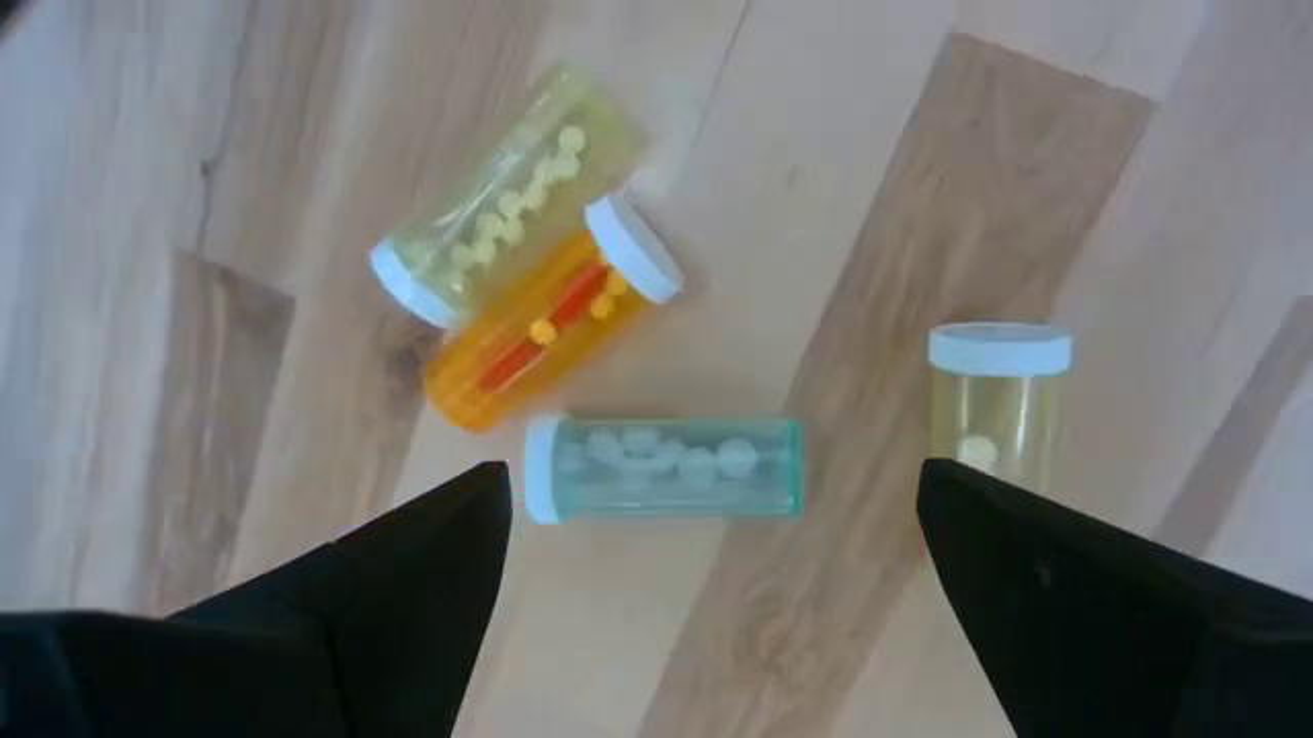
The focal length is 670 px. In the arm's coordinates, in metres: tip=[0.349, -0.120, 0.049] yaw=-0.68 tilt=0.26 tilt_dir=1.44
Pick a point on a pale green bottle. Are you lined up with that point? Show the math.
Pale green bottle: at (665, 470)
Where the gripper would land: (734, 426)
Error right in the picture ~ -0.017 m
Error up in the picture ~ -0.010 m
Picture right, in the arm's axes = (cos(yaw), sin(yaw)) = (cos(-0.68), sin(-0.68)) = (0.778, -0.629)
Picture up, in the arm's axes = (-sin(yaw), cos(yaw)) = (0.629, 0.778)
Move = error right * picture right + error up * picture up = -0.017 * (0.778, -0.629) + (-0.010) * (0.629, 0.778) = (-0.020, 0.003) m
New position = tip + move = (0.349, -0.120) + (-0.020, 0.003) = (0.329, -0.117) m
Distance to move = sqrt((-0.020)**2 + 0.003**2) = 0.02022 m
Lined up (within 0.02 m)? 0.02022 >= 0.02, so no
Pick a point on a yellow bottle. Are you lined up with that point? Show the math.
Yellow bottle: at (499, 199)
Where the gripper would land: (734, 426)
Error right in the picture ~ -0.057 m
Error up in the picture ~ 0.054 m
Picture right, in the arm's axes = (cos(yaw), sin(yaw)) = (cos(-0.68), sin(-0.68)) = (0.778, -0.629)
Picture up, in the arm's axes = (-sin(yaw), cos(yaw)) = (0.629, 0.778)
Move = error right * picture right + error up * picture up = -0.057 * (0.778, -0.629) + 0.054 * (0.629, 0.778) = (-0.010, 0.078) m
New position = tip + move = (0.349, -0.120) + (-0.010, 0.078) = (0.339, -0.042) m
Distance to move = sqrt((-0.010)**2 + 0.078**2) = 0.079 m
Lined up (within 0.02 m)? 0.079 >= 0.02, so no
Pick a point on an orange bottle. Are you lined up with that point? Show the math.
Orange bottle: at (548, 335)
Where the gripper would land: (734, 426)
Error right in the picture ~ -0.044 m
Error up in the picture ~ 0.022 m
Picture right, in the arm's axes = (cos(yaw), sin(yaw)) = (cos(-0.68), sin(-0.68)) = (0.778, -0.629)
Picture up, in the arm's axes = (-sin(yaw), cos(yaw)) = (0.629, 0.778)
Move = error right * picture right + error up * picture up = -0.044 * (0.778, -0.629) + 0.022 * (0.629, 0.778) = (-0.020, 0.045) m
New position = tip + move = (0.349, -0.120) + (-0.020, 0.045) = (0.329, -0.075) m
Distance to move = sqrt((-0.020)**2 + 0.045**2) = 0.049 m
Lined up (within 0.02 m)? 0.049 >= 0.02, so no
